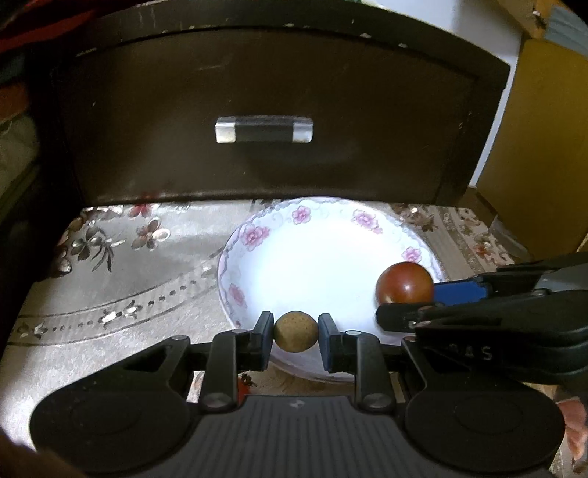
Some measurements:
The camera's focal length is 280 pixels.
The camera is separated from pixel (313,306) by 209 mm.
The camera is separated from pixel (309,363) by 165 mm.
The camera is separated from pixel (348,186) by 298 mm.
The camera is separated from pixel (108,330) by 177 mm.
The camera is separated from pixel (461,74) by 201 mm.
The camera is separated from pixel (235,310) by 175 mm.
